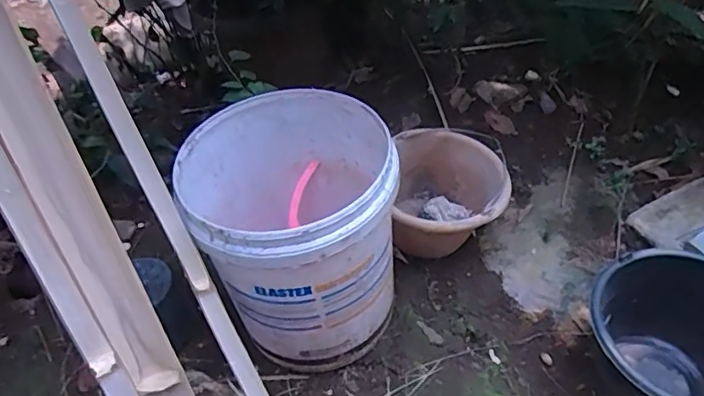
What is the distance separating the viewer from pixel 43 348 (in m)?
1.068

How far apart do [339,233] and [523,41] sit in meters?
1.194

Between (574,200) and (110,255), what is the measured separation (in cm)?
92.5

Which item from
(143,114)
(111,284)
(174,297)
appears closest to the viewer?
(111,284)

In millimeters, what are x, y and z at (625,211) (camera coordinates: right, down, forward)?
(564, 27, 1179)

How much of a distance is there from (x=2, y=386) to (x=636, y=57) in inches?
57.51

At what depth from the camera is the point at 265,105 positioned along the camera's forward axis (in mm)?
901

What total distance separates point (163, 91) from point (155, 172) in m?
1.163

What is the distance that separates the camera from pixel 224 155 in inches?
35.49

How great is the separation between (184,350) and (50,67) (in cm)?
141.0

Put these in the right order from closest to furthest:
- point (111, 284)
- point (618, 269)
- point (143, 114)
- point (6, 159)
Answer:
point (6, 159) → point (111, 284) → point (618, 269) → point (143, 114)

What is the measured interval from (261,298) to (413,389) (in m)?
0.319

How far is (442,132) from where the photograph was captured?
1.140 metres

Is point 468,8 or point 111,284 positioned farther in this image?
point 468,8

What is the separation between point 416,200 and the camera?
3.936 feet

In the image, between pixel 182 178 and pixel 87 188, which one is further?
pixel 182 178

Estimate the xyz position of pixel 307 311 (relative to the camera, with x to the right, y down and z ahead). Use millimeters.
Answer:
(-65, 164, 825)

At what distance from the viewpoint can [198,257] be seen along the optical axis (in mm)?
743

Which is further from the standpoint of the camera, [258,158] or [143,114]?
[143,114]

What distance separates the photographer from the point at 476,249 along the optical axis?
3.767ft

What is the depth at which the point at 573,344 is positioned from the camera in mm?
1046

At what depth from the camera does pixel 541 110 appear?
4.544ft

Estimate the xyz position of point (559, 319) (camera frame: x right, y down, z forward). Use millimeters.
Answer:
(390, 227, 1071)
